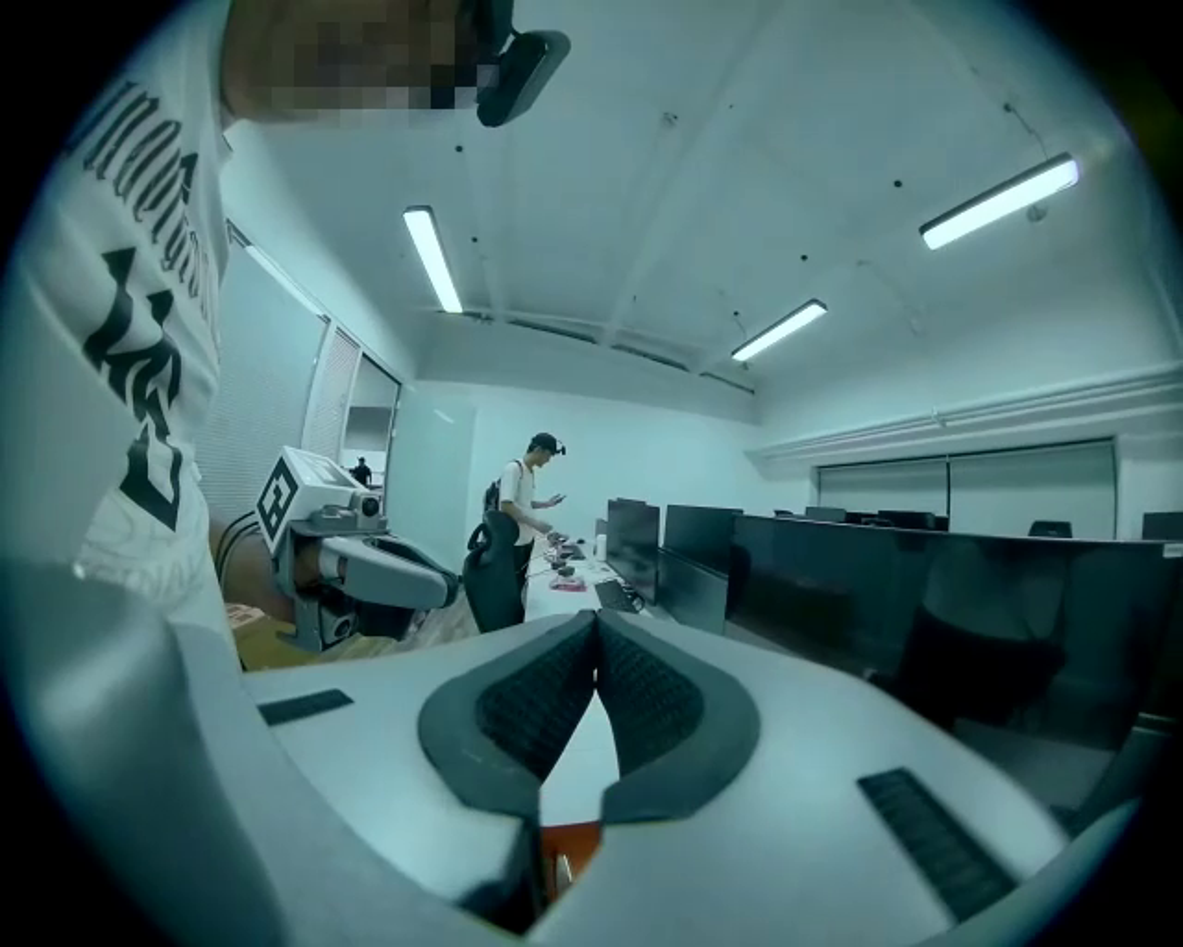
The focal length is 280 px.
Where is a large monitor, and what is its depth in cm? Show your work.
Position in the image: (634, 524)
Edges: (631, 584), (634, 501)
Apparent size = √((634 - 631)² + (584 - 501)²) = 83 px
Actual size ≈ 36.9 cm
Depth = focal length × actual size / apparent size = 280 × 36.9 / 83 = 124.5 cm
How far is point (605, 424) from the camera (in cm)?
361.6
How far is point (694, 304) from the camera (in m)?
2.874
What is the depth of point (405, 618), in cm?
20.4
